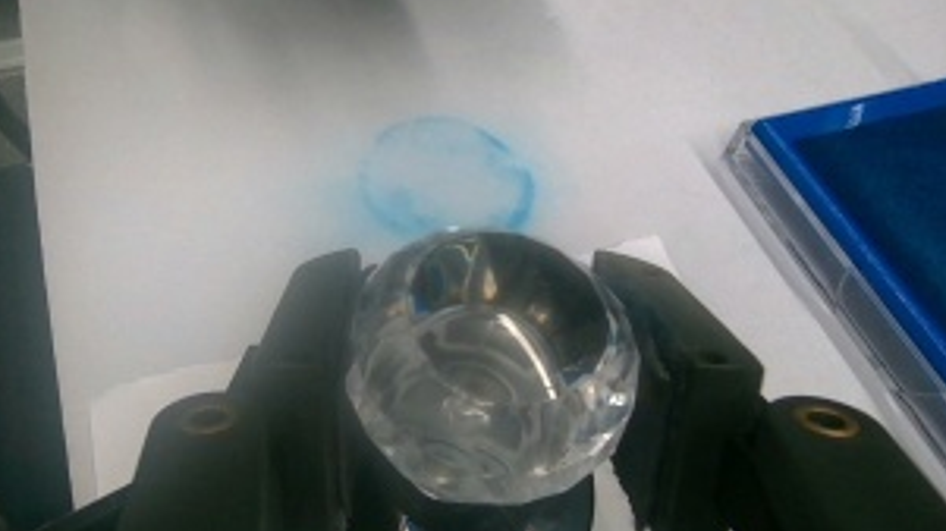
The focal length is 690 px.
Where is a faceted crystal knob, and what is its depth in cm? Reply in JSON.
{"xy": [491, 375], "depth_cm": 8.2}
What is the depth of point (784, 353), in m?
0.172
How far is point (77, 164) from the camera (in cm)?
18.5
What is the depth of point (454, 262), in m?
0.091
